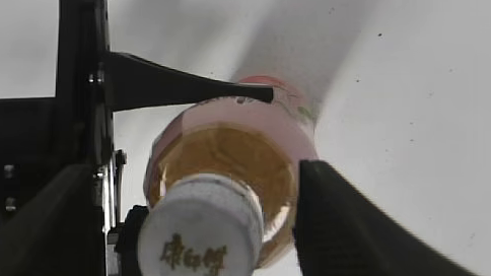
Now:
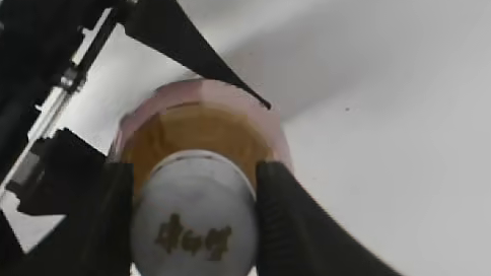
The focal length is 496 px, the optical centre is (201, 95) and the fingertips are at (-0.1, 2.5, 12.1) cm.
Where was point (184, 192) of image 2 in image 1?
[183, 215]
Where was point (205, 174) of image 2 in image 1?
[200, 197]
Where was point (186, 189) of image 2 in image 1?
[184, 212]
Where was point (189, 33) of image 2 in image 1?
[167, 74]
